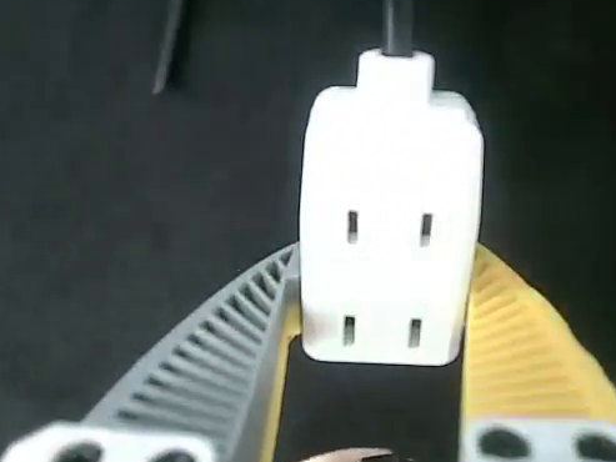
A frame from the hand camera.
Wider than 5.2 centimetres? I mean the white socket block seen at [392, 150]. no
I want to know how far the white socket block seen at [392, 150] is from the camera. Looks like 92 millimetres.
